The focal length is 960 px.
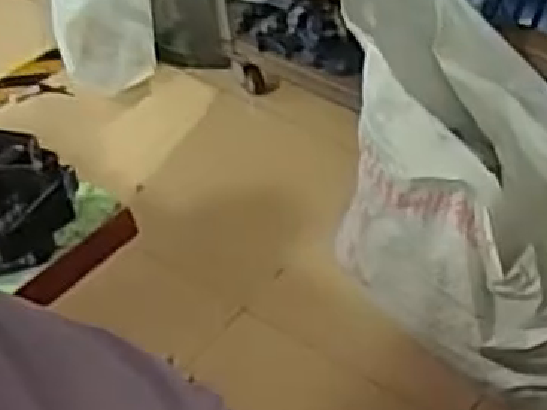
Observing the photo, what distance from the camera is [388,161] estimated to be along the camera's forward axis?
1.500 meters

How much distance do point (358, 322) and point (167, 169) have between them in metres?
0.656

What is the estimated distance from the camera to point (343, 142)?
83.38 inches

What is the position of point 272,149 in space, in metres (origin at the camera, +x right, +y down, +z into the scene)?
(-0.001, -0.126, 2.230)

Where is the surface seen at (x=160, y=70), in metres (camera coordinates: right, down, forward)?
(-0.255, -0.309, 2.276)

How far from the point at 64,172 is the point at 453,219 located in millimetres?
661

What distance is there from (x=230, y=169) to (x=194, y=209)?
188 millimetres

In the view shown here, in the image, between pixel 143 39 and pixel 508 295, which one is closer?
pixel 508 295

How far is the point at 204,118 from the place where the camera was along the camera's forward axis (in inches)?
90.28

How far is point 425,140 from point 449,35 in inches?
13.39

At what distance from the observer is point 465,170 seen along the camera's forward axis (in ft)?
4.821

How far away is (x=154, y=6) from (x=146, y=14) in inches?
0.98

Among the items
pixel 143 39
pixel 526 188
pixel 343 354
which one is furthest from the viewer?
pixel 143 39

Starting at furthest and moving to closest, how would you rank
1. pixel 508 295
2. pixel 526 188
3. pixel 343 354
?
1. pixel 343 354
2. pixel 526 188
3. pixel 508 295

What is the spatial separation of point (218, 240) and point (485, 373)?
25.33 inches

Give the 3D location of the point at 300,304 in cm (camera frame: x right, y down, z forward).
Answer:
(5.5, 19.9, 194.6)

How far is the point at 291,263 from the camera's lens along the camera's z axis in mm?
1966

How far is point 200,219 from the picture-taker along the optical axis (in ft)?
6.809

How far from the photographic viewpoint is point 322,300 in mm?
1926

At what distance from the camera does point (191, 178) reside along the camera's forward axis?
7.511ft

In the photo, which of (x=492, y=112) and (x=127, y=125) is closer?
(x=492, y=112)

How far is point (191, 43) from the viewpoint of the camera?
7.508ft

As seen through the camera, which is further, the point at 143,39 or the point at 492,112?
the point at 143,39
